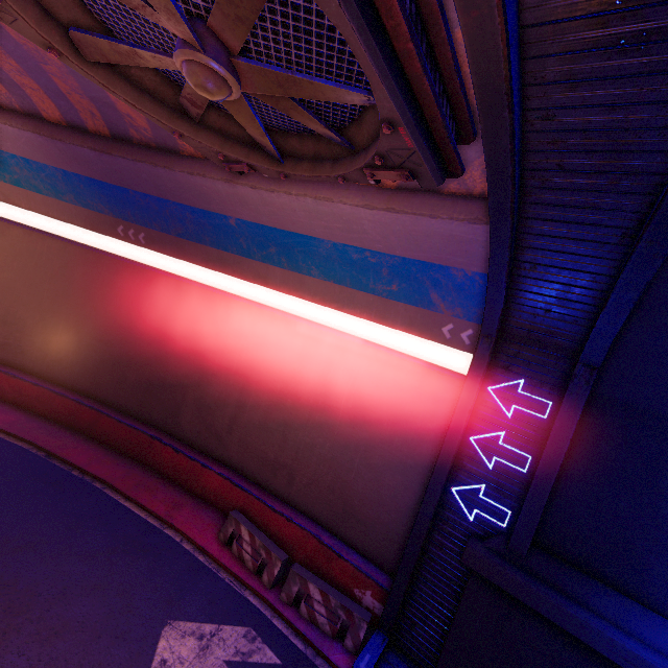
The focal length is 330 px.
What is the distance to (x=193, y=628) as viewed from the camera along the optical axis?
820 cm

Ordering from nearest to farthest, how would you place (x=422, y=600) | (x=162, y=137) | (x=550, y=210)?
(x=550, y=210) < (x=422, y=600) < (x=162, y=137)

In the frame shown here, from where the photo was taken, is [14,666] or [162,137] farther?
[162,137]

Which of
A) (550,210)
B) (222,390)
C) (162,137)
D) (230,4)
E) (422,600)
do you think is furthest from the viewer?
(222,390)

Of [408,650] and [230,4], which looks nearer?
[230,4]

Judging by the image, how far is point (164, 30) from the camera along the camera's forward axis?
4.71 m

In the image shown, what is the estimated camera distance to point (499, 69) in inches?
135

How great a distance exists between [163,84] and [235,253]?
641 cm

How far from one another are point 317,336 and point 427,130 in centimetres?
803

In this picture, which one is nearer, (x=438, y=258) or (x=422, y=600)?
(x=438, y=258)

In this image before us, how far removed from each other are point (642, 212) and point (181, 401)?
48.3 feet

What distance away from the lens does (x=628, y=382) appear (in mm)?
7156

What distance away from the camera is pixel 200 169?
32.7 feet

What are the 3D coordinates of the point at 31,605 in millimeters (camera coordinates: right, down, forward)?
(-6856, 6169, 7578)

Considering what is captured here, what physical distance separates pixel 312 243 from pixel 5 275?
14.9m

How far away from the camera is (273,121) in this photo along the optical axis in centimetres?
645

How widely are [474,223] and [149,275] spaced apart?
13.0 metres

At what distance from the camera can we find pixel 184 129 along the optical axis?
679 centimetres

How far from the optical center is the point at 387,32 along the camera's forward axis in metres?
3.28

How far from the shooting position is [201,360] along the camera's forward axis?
13.5 metres

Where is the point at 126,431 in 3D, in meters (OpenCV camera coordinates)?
(-8.54, 4.02, 13.77)

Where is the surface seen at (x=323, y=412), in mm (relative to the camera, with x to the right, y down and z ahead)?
(-379, 2726, 11555)

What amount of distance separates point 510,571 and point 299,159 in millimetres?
10161
